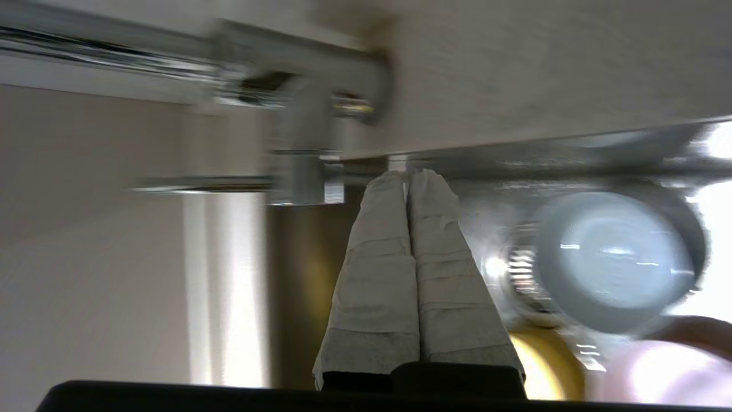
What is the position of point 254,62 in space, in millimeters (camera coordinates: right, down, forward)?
(-59, -76, 193)

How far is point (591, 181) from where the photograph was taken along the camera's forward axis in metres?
0.325

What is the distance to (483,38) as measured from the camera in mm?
193

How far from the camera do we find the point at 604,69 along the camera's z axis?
0.151 metres

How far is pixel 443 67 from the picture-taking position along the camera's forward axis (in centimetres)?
21.4

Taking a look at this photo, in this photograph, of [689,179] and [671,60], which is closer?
[671,60]

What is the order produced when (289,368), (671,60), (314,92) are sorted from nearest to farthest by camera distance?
(671,60), (314,92), (289,368)

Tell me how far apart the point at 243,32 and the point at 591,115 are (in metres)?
0.172

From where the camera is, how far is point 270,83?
0.206 meters

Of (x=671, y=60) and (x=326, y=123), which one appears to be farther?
(x=326, y=123)

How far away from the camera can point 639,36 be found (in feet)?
0.476

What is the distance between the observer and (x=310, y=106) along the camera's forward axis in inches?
8.36

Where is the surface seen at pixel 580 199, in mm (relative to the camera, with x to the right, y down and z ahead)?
(199, -7, 341)

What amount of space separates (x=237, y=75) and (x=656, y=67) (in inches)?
7.53

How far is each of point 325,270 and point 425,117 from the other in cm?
35.6

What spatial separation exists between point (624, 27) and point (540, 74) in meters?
0.034

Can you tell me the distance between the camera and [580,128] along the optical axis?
15.9 centimetres
